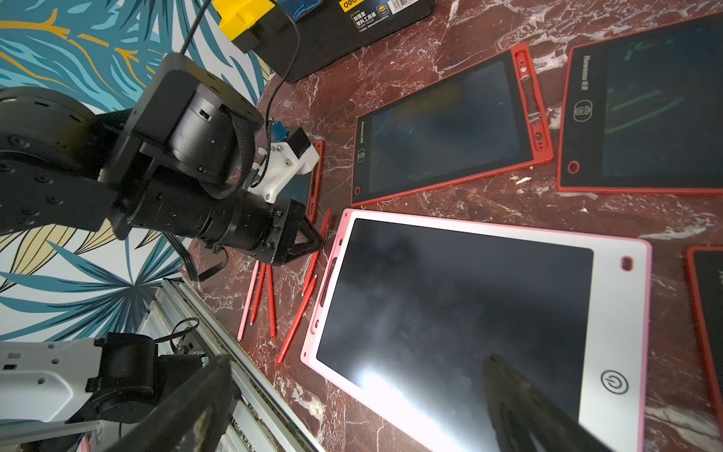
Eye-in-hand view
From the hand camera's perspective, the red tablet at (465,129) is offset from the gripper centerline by 4.7 cm up.
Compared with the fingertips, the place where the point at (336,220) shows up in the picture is higher.
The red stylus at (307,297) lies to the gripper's left.
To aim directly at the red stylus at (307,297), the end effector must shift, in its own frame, down.
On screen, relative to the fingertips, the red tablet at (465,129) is higher.
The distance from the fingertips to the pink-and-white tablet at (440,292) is 17.2 cm.
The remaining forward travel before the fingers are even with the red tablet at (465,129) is 23.9 cm.
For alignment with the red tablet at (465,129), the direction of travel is right.
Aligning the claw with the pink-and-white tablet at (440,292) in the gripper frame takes 8.1 cm right and 7.9 cm down.
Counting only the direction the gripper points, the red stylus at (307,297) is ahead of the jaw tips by 19.8 cm.
